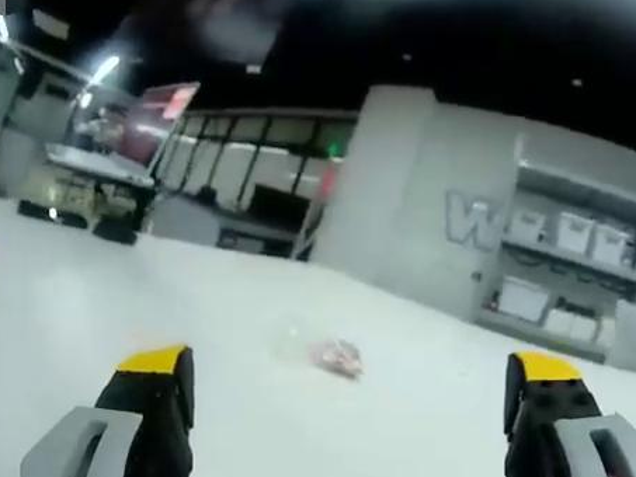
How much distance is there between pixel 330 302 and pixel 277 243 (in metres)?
2.10

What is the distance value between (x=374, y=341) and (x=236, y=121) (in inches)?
187.52

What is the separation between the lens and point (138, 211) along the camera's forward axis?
0.72 metres

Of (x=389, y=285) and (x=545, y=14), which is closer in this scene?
(x=545, y=14)

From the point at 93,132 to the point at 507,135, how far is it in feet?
16.34

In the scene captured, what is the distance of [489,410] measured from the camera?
0.31 meters

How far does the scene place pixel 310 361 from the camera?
35.4cm

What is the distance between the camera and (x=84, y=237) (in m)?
0.43

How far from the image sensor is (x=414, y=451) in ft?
0.69

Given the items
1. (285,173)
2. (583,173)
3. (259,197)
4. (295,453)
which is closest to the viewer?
(295,453)

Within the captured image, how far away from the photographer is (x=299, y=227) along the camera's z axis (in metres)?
3.08

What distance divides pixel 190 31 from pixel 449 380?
92.1 cm

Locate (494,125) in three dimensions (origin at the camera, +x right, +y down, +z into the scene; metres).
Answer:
(1.660, -1.050, 2.299)

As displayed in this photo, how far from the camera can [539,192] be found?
186.0 cm

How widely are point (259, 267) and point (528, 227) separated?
6.283 ft

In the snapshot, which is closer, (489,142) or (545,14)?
(545,14)

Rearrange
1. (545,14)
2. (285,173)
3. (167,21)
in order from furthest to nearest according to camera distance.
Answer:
(285,173) > (545,14) > (167,21)

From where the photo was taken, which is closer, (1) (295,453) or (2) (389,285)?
(1) (295,453)

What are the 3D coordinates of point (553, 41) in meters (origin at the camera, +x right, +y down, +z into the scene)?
(1.866, -1.555, 1.402)

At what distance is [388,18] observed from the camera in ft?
7.04

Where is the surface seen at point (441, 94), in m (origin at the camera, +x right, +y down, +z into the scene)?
(1.267, -1.483, 2.629)

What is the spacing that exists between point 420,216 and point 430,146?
71.3 centimetres

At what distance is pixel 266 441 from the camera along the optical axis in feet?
0.61
